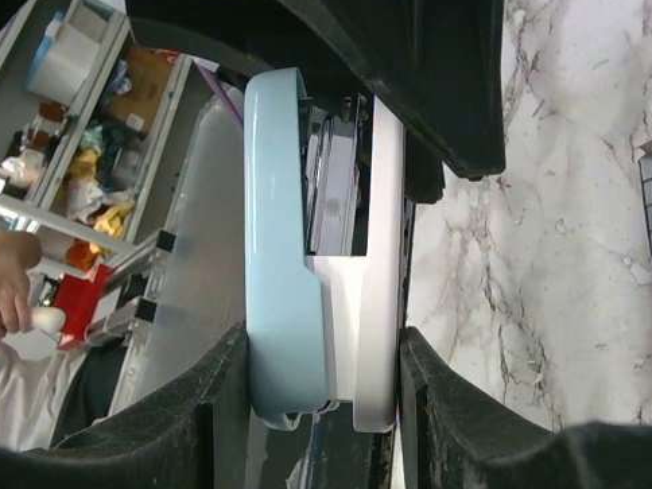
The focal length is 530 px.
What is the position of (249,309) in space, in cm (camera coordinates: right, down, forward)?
(-1.9, 1.6, 13.5)

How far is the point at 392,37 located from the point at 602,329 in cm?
18.0

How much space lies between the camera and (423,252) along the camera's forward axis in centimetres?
36.5

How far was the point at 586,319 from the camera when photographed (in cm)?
24.8

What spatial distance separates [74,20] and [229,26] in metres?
2.655

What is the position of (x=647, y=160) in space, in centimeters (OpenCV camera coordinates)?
(15.1, -3.9, 24.0)

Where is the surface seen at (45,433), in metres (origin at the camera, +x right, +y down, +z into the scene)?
(-0.510, 0.343, 0.965)

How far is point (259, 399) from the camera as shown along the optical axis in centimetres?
11.6

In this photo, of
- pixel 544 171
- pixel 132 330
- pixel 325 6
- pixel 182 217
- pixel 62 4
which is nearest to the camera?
pixel 325 6

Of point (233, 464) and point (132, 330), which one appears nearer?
point (233, 464)

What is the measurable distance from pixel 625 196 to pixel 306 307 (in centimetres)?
20.3

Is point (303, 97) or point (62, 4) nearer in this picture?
point (303, 97)

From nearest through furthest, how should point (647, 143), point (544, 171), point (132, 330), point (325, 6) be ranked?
point (325, 6) → point (647, 143) → point (544, 171) → point (132, 330)

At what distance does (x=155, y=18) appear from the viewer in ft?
0.567

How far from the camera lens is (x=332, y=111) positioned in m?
0.157

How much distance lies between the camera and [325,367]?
127 millimetres

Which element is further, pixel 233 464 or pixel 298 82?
pixel 298 82

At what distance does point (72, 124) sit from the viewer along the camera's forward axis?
2.286m

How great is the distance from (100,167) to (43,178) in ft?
0.726

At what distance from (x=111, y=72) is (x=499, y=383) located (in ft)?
8.420

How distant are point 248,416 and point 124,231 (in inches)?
90.64

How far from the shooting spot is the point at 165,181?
2.436 meters

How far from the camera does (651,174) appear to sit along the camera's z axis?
0.774ft
